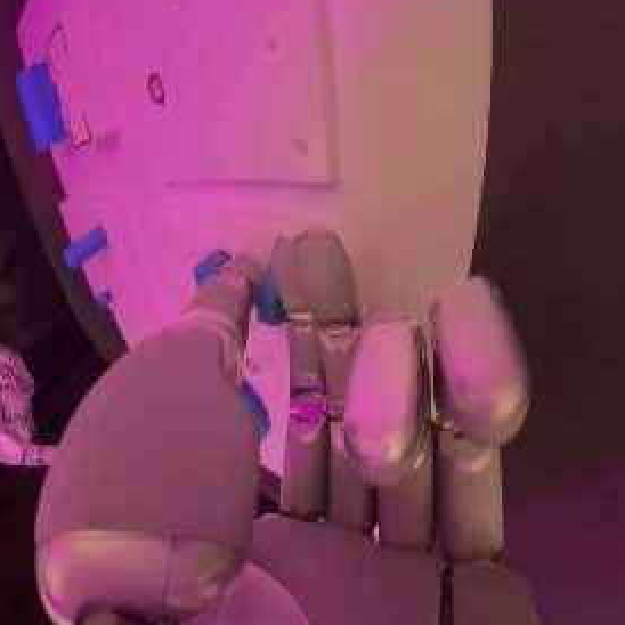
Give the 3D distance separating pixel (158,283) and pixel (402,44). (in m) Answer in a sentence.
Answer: That's roughly 0.204 m.
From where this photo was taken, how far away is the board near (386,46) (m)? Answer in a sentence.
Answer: The depth is 0.080 m.
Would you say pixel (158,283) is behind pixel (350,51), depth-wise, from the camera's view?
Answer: yes
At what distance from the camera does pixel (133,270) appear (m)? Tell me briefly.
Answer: Maybe 0.230 m.
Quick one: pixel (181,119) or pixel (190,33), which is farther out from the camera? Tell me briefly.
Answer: Pixel (181,119).
